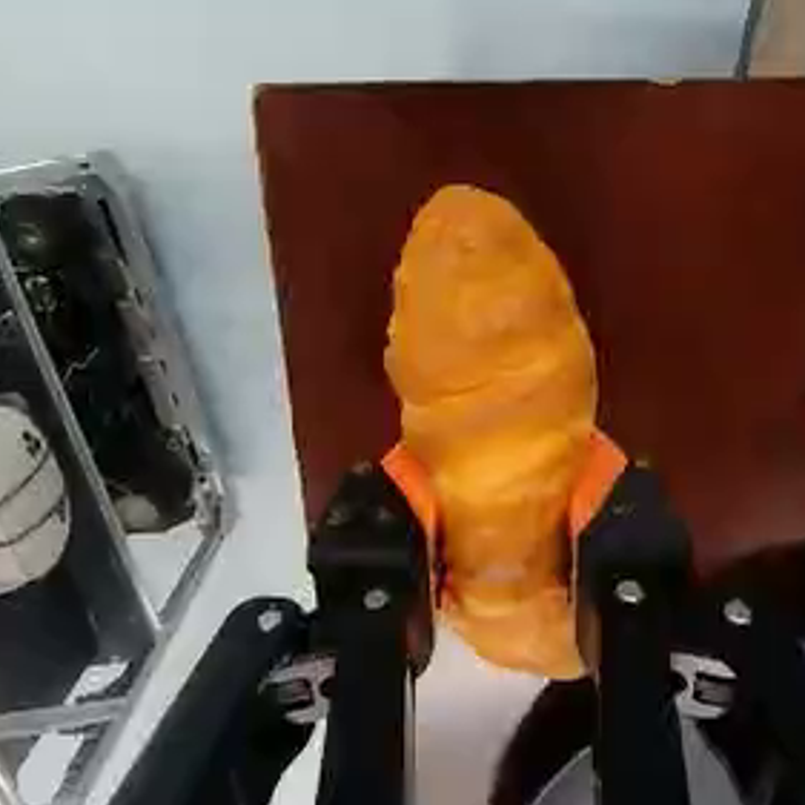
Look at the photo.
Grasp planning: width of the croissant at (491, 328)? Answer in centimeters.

4.3 centimeters

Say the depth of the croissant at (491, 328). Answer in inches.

5.8 inches

